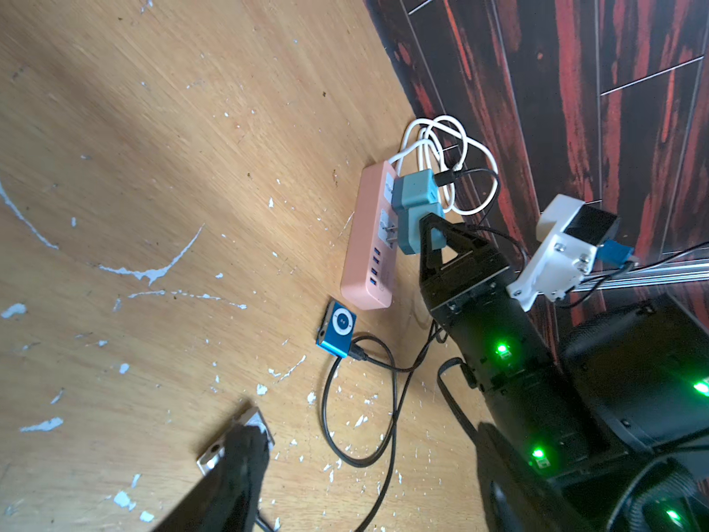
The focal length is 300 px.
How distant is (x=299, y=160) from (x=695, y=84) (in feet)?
1.882

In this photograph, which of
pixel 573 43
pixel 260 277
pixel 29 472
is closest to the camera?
pixel 29 472

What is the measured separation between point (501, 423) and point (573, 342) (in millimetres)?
61

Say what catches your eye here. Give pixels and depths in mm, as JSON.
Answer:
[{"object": "pink power strip", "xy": [367, 263], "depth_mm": 294}, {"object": "black lead", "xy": [360, 353], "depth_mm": 297}]

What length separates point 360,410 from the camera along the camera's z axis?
296 mm

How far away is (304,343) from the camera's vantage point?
0.817 feet

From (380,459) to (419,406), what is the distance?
102mm

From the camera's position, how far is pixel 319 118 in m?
0.306

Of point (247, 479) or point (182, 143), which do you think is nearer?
point (247, 479)

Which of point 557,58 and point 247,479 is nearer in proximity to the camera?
point 247,479

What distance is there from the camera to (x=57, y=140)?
0.145 meters

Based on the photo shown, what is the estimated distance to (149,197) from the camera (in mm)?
173

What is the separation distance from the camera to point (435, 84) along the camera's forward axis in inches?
18.97

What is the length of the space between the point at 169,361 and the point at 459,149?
564mm

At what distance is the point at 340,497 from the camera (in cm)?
25.9

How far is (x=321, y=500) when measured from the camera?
241 mm

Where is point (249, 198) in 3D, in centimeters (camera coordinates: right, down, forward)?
(-7.8, -4.7, 22.6)

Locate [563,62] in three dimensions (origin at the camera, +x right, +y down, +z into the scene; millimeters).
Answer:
(302, -275, 422)
